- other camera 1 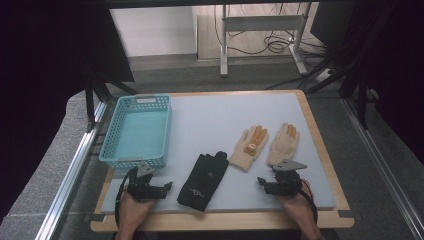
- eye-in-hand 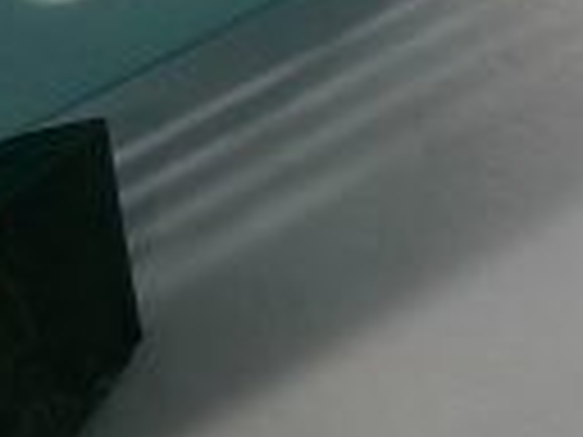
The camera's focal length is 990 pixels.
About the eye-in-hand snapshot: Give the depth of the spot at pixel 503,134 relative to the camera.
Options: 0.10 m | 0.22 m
0.10 m
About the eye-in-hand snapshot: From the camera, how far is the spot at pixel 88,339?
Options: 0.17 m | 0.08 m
0.08 m
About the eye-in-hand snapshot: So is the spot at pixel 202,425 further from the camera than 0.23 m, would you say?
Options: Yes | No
No
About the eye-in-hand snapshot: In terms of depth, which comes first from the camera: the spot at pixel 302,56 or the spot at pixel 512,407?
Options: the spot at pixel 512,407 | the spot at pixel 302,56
the spot at pixel 512,407
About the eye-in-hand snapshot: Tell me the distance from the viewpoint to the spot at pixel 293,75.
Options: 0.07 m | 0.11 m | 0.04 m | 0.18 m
0.11 m
